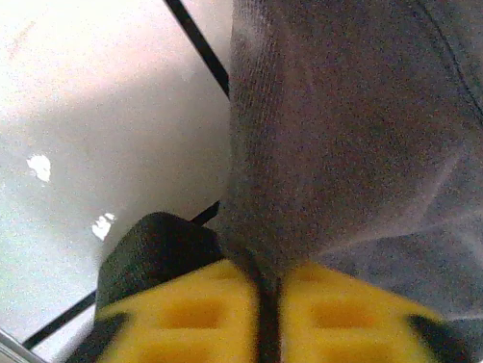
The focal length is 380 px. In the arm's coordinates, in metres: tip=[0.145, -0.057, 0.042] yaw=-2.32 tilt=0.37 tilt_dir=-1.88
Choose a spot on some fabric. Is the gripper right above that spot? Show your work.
Fabric: pixel (402, 67)
Going straight down, the gripper lands at: (231, 208)
Error right in the picture: about 0.061 m
Error up in the picture: about 0.043 m
Picture right, in the arm's axes = (cos(yaw), sin(yaw)) = (cos(-2.32), sin(-2.32)) = (-0.681, -0.732)
Picture up, in the arm's axes = (-sin(yaw), cos(yaw)) = (0.732, -0.681)
Move = error right * picture right + error up * picture up = 0.061 * (-0.681, -0.732) + 0.043 * (0.732, -0.681) = (-0.010, -0.074) m
Target = tip + move = (0.145, -0.057) + (-0.010, -0.074) = (0.135, -0.131) m
Distance to move = sqrt((-0.010)^2 + (-0.074)^2) = 0.075 m
Lined up (within 0.02 m)? 0.075 >= 0.02, so no
